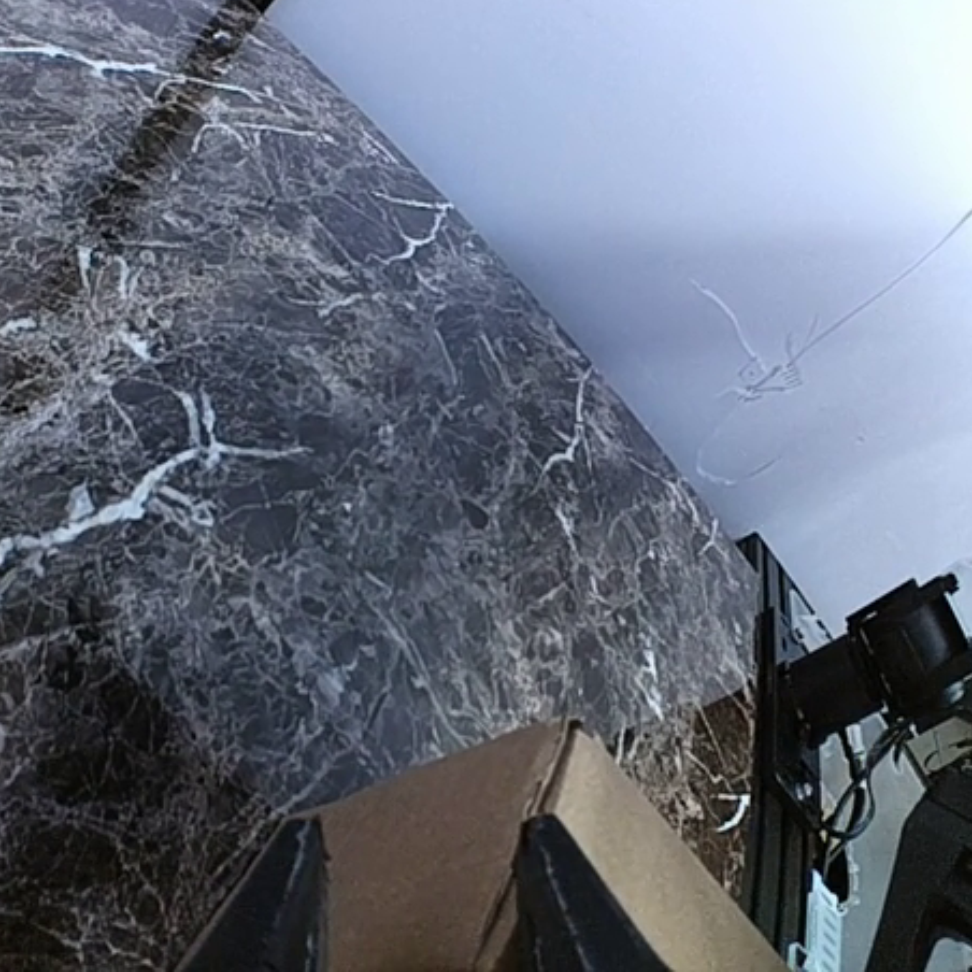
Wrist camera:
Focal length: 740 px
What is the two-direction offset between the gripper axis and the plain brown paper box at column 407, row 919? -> left by 0.3 cm, down by 0.9 cm
